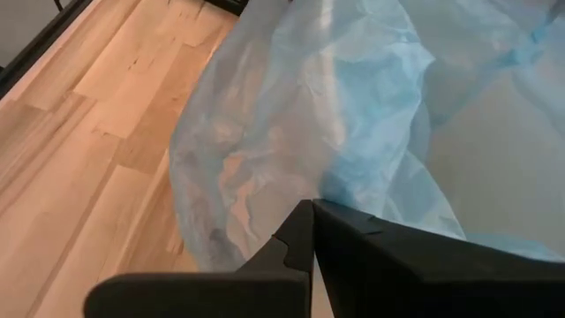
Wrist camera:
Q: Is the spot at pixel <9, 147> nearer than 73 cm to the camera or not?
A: Yes.
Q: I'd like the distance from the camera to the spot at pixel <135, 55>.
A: Approx. 41.5 cm.
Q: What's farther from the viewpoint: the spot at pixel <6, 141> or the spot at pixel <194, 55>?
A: The spot at pixel <194, 55>.
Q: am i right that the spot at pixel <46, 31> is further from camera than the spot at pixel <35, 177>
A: Yes.
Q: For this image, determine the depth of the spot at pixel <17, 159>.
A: Approx. 30.7 cm.
